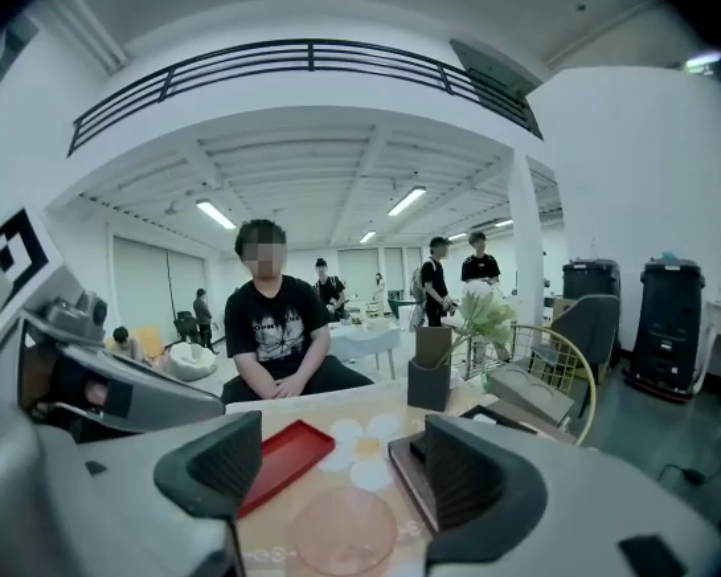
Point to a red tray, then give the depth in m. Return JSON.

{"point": [294, 458], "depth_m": 0.239}

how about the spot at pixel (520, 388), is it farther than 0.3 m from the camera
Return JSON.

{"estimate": true}

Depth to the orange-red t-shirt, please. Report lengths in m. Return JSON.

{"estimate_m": null}

